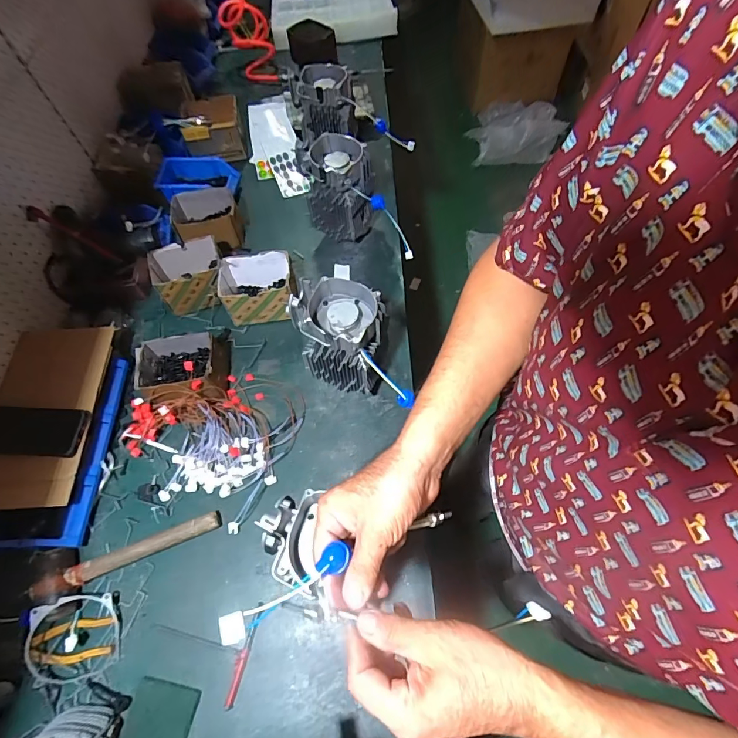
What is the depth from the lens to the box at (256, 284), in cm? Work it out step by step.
Edge pixels: (217, 288), (295, 288)
True span across the view ≈ 16.7 cm
Span in the image = 295 - 217 = 78 px
Focal length ≈ 410 px
Depth = focal length × true span / span in the image = 410 × 16.7 / 78 = 87.8 cm
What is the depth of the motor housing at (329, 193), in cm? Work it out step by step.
Edge pixels: (326, 132), (352, 242)
True span across the view ≈ 25.4 cm
Span in the image = √((352 - 326)² + (242 - 132)²) = 113 px
Depth = focal length × true span / span in the image = 410 × 25.4 / 113 = 92.2 cm
